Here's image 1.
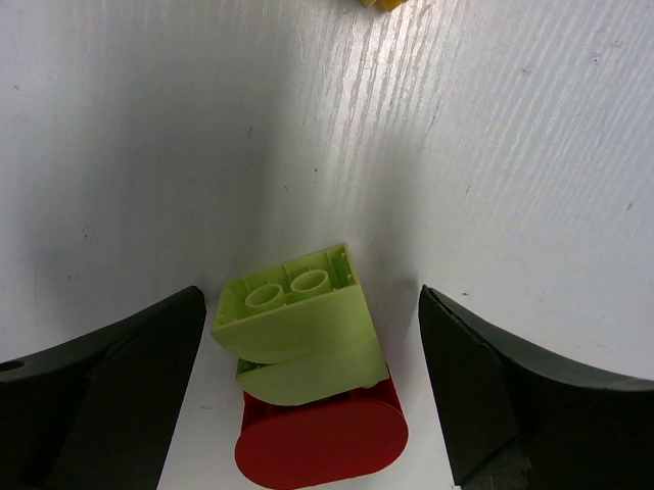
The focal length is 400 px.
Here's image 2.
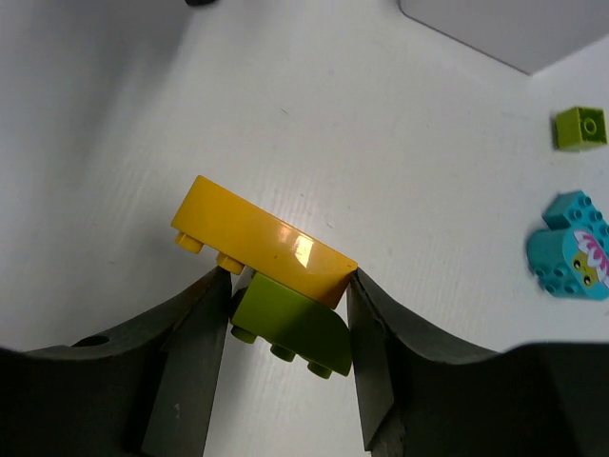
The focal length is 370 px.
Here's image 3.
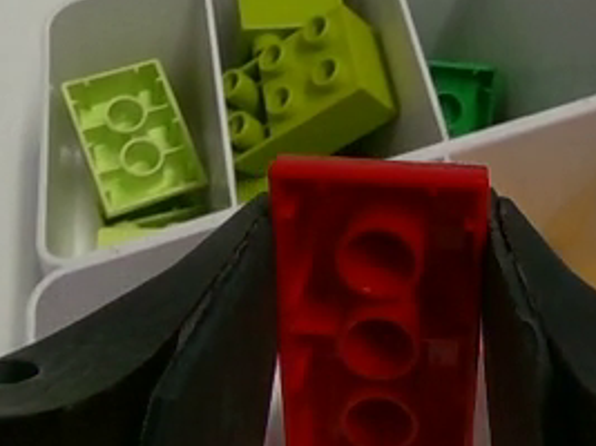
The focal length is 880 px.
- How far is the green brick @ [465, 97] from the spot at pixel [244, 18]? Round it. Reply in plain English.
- The distance is about 8 cm.
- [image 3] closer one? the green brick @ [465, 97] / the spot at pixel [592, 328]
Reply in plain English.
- The spot at pixel [592, 328] sits closer.
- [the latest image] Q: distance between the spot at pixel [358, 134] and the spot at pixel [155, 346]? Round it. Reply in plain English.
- It comes to 17 cm.
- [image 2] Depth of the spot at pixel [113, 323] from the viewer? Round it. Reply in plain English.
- Close to 21 cm.
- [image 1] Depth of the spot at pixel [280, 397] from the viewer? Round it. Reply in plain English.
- About 13 cm from the camera.
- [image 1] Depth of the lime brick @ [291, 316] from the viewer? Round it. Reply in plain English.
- That's 12 cm.
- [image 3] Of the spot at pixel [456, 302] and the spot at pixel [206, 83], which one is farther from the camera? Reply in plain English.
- The more distant is the spot at pixel [206, 83].
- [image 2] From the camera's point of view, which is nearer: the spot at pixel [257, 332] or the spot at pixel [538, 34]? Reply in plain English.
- Looks like the spot at pixel [257, 332].
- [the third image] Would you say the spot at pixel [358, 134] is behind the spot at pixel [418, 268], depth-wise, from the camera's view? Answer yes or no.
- Yes.
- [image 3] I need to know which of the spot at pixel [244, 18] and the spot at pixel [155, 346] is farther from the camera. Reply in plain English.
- The farther one is the spot at pixel [244, 18].
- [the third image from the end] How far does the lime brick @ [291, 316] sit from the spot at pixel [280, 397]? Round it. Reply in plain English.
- About 3 cm, straight-line.
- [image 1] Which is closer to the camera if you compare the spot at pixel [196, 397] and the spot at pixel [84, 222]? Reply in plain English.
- Going with the spot at pixel [84, 222].
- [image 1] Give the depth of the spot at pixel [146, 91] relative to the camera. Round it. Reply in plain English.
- Looks like 12 cm.
